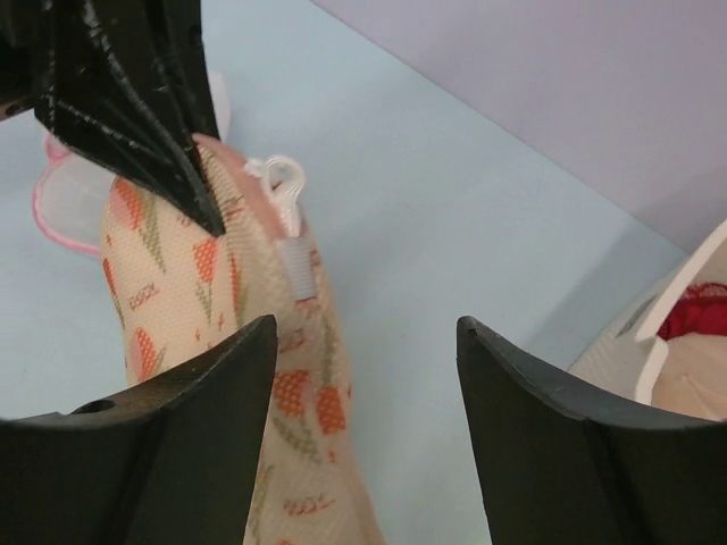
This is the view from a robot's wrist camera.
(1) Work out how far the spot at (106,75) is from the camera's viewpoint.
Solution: around 16.4 centimetres
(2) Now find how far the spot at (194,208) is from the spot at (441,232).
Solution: around 37.8 centimetres
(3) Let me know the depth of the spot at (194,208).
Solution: around 19.8 centimetres
